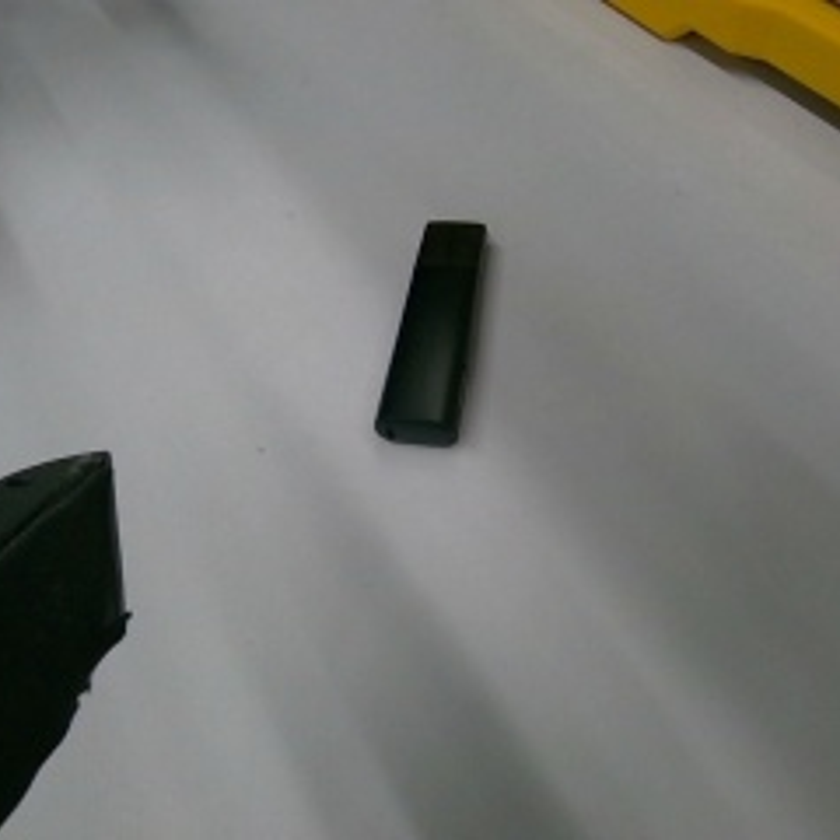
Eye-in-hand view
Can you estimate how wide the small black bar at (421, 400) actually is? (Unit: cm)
1.7 cm
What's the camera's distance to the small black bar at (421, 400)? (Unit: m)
0.168 m
